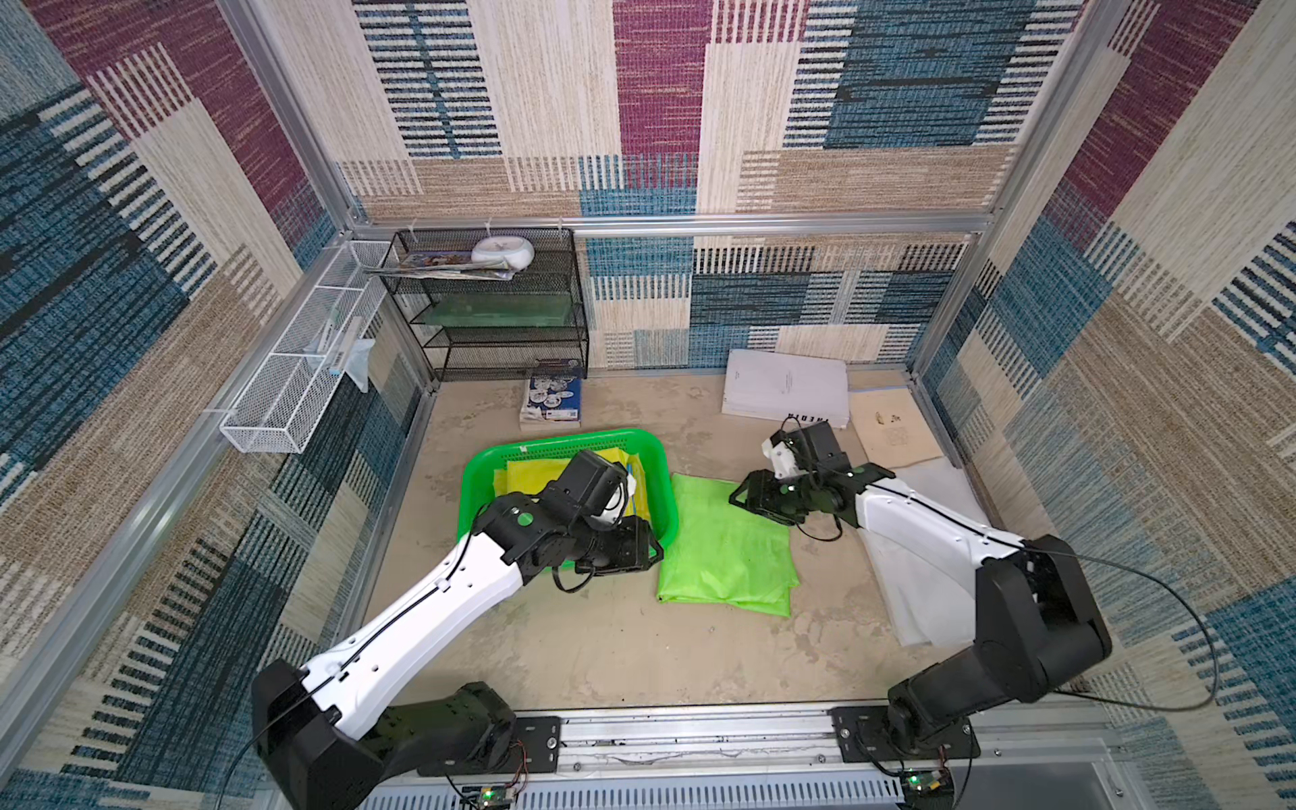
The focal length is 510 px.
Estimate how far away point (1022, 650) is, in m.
0.437
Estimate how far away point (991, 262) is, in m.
1.000
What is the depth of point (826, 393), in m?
1.131
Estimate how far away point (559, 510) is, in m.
0.565
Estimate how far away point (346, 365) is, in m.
0.775
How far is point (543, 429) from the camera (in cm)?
111.3
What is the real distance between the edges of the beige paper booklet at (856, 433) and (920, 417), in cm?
15.6
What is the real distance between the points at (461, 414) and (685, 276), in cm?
58.5
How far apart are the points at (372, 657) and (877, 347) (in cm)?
118.1
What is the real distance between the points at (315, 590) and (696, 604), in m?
0.637
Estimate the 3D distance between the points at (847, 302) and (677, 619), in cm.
76.0
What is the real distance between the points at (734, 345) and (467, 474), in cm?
66.3
